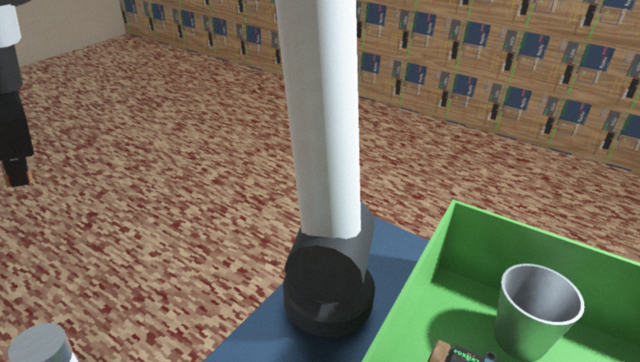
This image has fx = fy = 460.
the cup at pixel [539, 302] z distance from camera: 56.2 cm
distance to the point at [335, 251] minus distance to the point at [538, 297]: -7.5 cm
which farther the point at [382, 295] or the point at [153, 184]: The point at [153, 184]
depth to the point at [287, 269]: 51.9 cm
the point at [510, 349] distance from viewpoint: 53.8 cm
